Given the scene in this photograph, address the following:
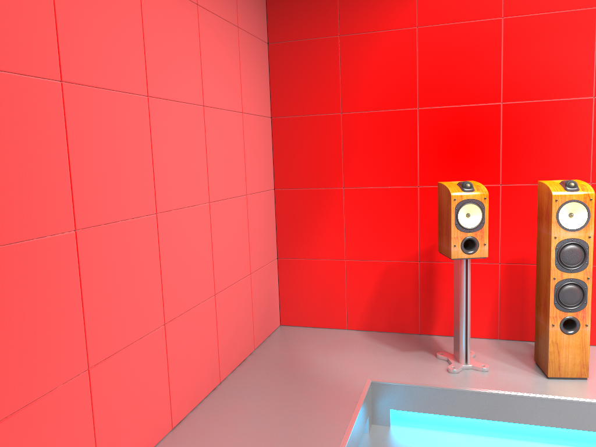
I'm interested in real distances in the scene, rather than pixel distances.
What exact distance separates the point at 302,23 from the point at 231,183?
1266 millimetres

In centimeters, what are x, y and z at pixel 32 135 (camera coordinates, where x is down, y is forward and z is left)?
(-27, 160, 82)

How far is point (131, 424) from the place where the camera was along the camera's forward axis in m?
2.08

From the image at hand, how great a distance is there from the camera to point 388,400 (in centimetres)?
279

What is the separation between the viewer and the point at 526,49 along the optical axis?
3.07 metres

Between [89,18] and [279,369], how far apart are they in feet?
6.76

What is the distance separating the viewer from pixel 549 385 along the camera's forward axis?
2671mm

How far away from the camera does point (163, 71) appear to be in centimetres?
230

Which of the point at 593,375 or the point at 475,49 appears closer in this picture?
the point at 593,375

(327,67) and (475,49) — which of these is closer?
(475,49)

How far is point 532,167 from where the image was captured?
3144mm

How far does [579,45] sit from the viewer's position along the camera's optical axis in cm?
298

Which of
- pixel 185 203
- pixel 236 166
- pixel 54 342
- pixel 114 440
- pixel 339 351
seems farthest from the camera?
pixel 339 351

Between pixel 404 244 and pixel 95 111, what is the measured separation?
2.20 meters

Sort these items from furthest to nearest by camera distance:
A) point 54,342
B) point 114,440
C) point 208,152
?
point 208,152 → point 114,440 → point 54,342

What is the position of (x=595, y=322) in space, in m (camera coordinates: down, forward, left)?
(0.61, 3.15, -1.82)

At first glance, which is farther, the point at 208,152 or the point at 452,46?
the point at 452,46

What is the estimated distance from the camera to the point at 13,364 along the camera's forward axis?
1.53 meters

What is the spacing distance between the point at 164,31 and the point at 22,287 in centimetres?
131

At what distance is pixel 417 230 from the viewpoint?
3.40 metres

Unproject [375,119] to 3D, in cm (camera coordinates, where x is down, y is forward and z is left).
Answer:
(-69, 339, -51)

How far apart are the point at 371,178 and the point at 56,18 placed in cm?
220

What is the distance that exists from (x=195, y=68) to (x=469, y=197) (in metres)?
1.57
